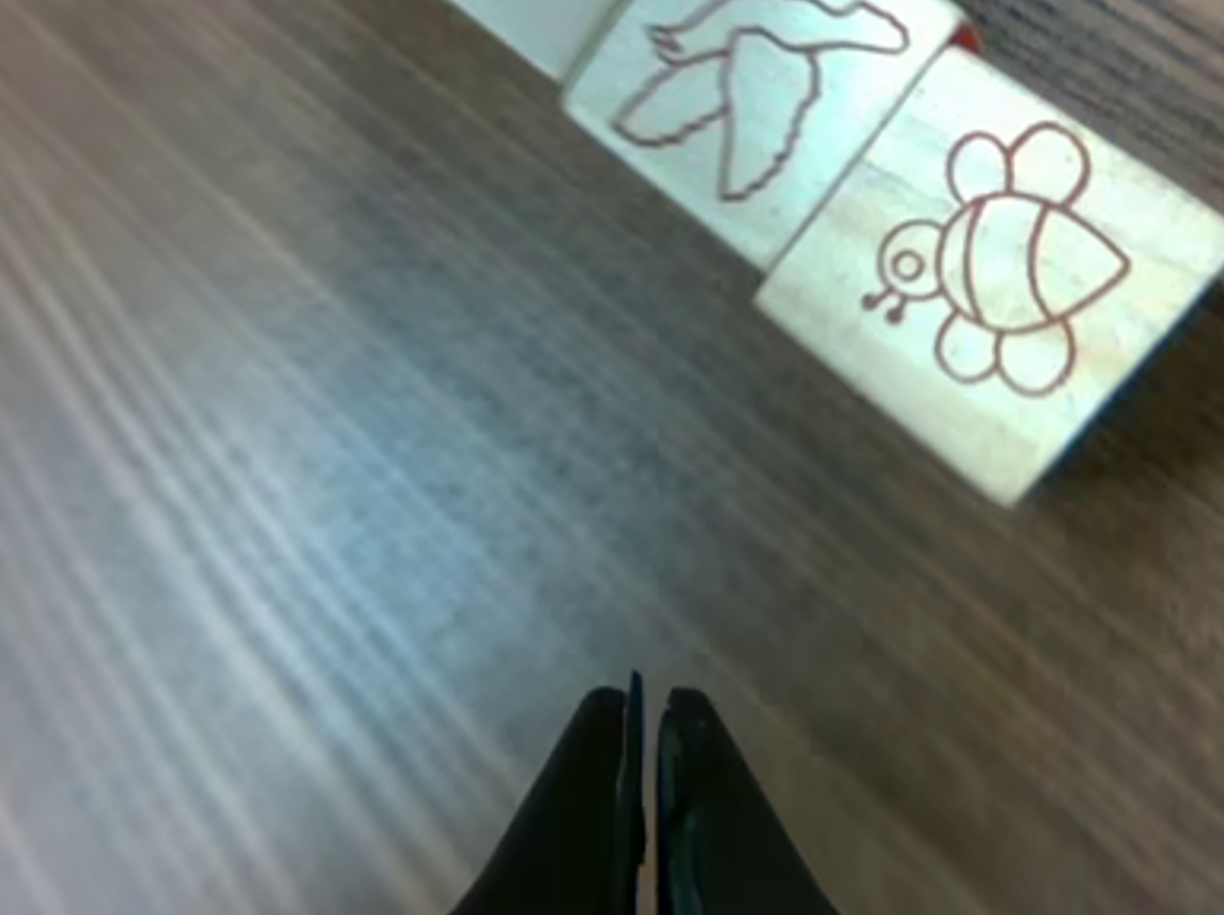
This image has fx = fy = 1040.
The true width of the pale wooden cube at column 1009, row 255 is 2.9 centimeters.
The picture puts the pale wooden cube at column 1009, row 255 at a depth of 8.8 centimeters.
